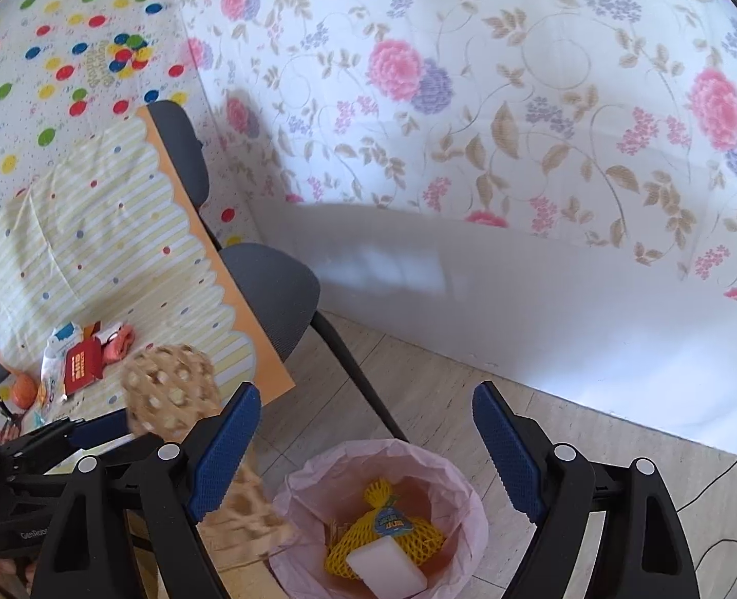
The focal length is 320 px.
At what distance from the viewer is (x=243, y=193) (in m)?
0.911

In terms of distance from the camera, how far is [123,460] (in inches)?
3.99

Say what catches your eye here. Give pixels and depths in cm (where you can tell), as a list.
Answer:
- yellow mesh bag [388, 524]
- red packet [82, 368]
- chair [269, 293]: 37.6 cm
- striped cloth [105, 242]: 43.2 cm
- white block [388, 571]

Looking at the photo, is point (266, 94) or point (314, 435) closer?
point (266, 94)

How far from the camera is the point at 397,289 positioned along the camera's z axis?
76.9 centimetres

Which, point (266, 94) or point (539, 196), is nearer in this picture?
point (539, 196)

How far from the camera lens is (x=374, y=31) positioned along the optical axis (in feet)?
1.226

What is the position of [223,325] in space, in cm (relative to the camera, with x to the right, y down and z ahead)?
(-17.5, 3.1, 35.2)

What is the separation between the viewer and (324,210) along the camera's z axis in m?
0.743

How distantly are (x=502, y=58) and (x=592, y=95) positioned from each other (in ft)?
0.431

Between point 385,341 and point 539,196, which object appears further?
point 385,341

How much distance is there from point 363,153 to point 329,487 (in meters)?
0.583

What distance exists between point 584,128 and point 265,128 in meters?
0.677

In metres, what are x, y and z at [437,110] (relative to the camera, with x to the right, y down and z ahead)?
(0.108, -0.294, 0.421)

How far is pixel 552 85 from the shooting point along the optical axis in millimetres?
291

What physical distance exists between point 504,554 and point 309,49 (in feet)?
3.418

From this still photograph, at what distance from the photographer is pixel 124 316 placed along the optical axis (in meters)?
0.474

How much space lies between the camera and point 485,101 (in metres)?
0.368
